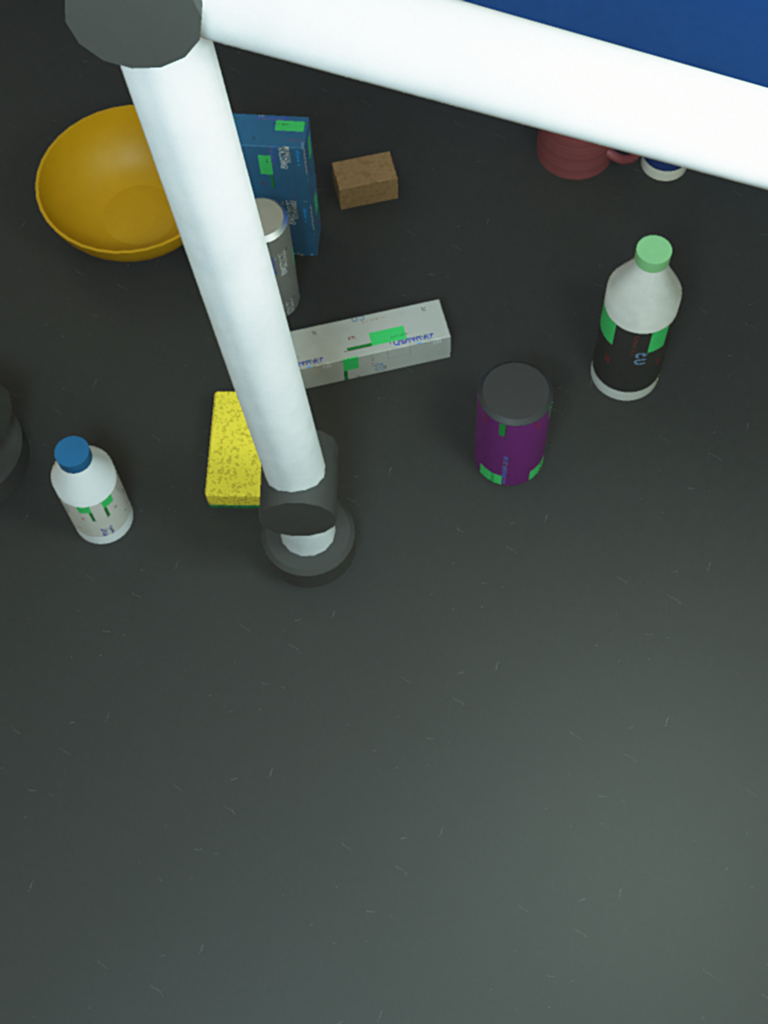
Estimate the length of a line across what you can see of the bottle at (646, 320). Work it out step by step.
Physical size ≈ 6.4 cm
Edge pixels: (603, 308), (672, 327)
Size in pixels = √((672 - 603)² + (327 - 308)²) = 72 px
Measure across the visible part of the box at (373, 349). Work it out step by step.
Physical size ≈ 5.7 cm
Edge pixels: (366, 315), (378, 372)
Size in pixels = √((378 - 366)² + (372 - 315)²) = 58 px
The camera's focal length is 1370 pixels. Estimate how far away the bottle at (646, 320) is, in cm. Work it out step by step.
Depth = focal length · physical size / size in pixels = 1370 · 6.4 / 72 = 121.8 cm
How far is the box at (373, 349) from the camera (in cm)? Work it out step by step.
Depth = focal length · physical size / size in pixels = 1370 · 5.7 / 58 = 134.6 cm
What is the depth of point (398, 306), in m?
1.390
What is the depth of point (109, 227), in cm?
143.9
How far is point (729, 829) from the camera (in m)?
1.151
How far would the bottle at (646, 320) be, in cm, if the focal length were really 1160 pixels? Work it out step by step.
Depth = focal length · physical size / size in pixels = 1160 · 6.4 / 72 = 103.1 cm
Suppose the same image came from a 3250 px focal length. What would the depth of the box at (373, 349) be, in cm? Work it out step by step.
Depth = focal length · physical size / size in pixels = 3250 · 5.7 / 58 = 319.4 cm
